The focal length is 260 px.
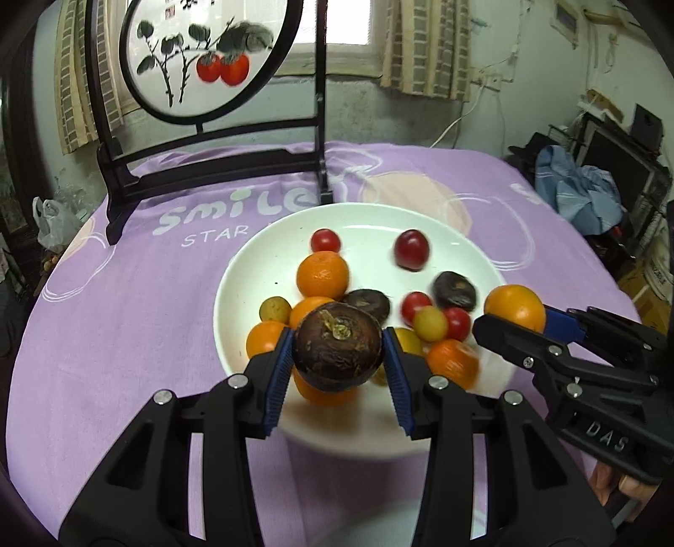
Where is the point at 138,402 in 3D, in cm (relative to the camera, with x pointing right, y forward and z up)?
(-16.4, 14.5, -11.2)

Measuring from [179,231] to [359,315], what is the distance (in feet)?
0.933

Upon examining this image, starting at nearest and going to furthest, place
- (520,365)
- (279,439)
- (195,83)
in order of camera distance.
(520,365) → (279,439) → (195,83)

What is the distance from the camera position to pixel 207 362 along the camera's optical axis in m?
0.180

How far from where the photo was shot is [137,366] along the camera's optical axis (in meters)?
0.166

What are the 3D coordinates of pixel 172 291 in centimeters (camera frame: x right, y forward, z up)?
(-16.8, 22.6, -2.5)

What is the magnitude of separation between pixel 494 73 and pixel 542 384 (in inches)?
49.58

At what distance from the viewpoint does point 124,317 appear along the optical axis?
0.647 ft

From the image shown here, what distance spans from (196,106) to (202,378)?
0.325m

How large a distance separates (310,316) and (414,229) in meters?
0.168

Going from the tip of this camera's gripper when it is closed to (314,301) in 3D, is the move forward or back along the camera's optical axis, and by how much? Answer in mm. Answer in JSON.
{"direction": "forward", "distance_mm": 55}

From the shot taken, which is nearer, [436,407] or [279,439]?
[436,407]

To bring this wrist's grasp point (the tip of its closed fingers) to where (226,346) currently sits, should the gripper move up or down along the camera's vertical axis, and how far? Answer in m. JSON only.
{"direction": "down", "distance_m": 0.021}

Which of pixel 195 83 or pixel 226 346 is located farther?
pixel 195 83

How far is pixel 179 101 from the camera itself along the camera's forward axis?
9.93 inches

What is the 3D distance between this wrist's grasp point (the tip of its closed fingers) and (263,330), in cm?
5.8

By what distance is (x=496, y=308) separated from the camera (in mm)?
118

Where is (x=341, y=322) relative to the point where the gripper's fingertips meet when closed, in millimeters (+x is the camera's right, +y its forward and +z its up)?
(2, -20, 11)

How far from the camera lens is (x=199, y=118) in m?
0.270

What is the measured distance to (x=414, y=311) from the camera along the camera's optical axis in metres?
0.195

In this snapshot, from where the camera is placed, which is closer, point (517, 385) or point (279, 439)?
point (279, 439)

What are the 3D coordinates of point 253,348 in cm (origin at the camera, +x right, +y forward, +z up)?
(-5.4, 15.6, -5.3)

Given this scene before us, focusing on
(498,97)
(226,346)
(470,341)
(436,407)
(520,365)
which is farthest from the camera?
(498,97)

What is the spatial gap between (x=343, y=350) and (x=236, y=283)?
144 mm

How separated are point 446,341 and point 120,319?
0.301 metres

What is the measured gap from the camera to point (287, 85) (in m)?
0.741

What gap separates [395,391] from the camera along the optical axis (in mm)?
86
